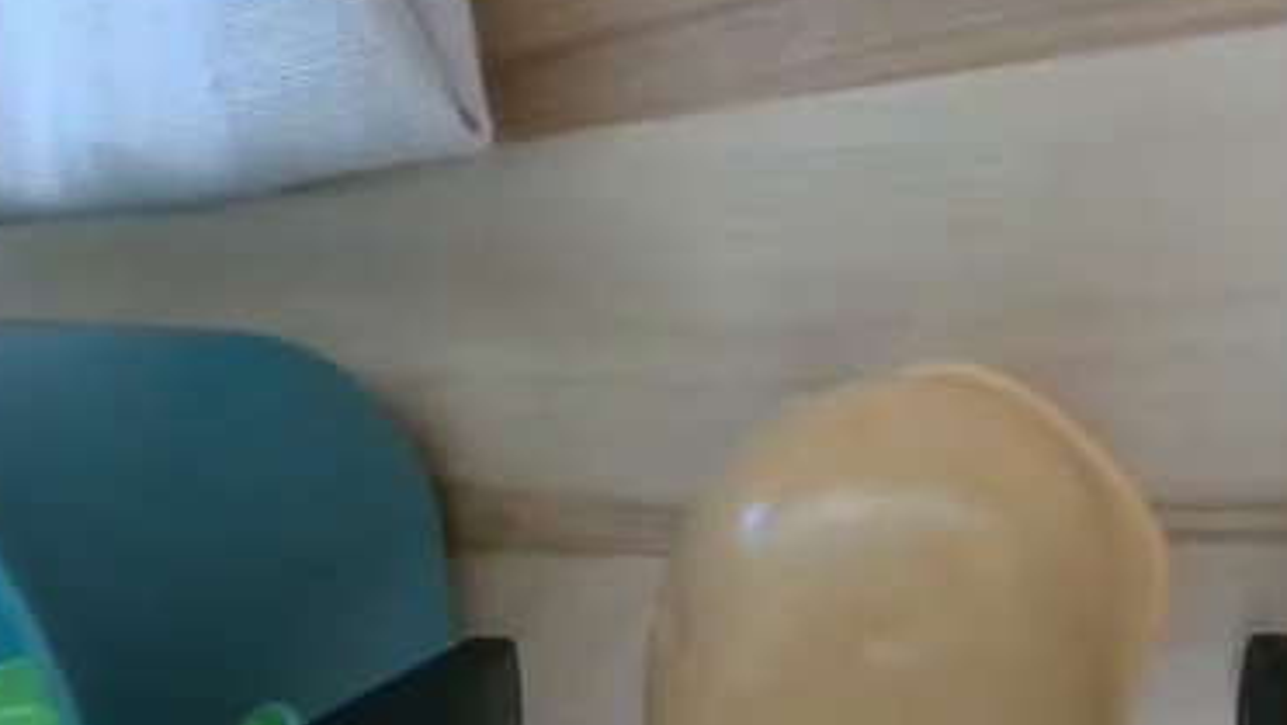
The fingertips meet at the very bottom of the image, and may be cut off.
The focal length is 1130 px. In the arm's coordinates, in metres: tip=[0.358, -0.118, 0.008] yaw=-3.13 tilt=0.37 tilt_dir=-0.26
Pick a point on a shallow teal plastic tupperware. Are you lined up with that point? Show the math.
Shallow teal plastic tupperware: at (123, 504)
Spot straight below the gripper: (893, 695)
Offset right in the image ≈ -0.062 m
Offset up in the image ≈ 0.022 m
Image right, in the arm's axes = (cos(yaw), sin(yaw)) = (cos(-3.13), sin(-3.13)) = (-1.000, -0.012)
Image up, in the arm's axes = (-sin(yaw), cos(yaw)) = (0.012, -1.000)
Move = offset right × image right + offset up × image up = -0.062 × (-1.000, -0.012) + 0.022 × (0.012, -1.000) = (0.062, -0.021) m
New position = tip + move = (0.358, -0.118) + (0.062, -0.021) = (0.420, -0.139) m
Length of the move = √(0.062² + (-0.021)²) = 0.065 m
Lined up (within 0.02 m)? 0.065 ≥ 0.02, so no
